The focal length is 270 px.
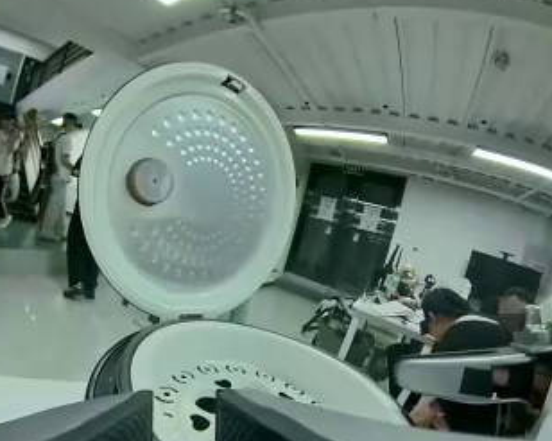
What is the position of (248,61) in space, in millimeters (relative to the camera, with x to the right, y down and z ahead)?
(-226, -1830, 2999)

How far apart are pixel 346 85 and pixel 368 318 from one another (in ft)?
8.755

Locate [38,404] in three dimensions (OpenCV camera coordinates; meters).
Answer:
(-0.332, 0.273, 0.239)

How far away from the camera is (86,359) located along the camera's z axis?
4.171ft

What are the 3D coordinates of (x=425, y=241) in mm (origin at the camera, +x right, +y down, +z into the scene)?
(2561, 294, 4685)

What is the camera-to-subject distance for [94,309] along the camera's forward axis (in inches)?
74.07

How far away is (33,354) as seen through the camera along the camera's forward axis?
3.501 ft

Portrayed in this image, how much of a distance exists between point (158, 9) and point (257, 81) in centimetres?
152.6

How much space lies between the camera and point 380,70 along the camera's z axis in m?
2.812

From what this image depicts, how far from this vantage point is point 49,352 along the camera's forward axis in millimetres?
1160

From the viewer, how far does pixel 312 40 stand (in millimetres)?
2550

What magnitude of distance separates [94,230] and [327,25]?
2.810 meters

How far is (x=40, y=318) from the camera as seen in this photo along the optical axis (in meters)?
1.427

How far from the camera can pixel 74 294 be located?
6.406 feet

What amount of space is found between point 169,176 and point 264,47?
9.337ft

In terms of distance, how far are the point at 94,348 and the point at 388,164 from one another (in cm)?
480.9

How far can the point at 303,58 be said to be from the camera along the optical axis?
286.4cm

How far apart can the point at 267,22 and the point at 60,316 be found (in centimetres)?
293.3

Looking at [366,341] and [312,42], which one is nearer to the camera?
[366,341]
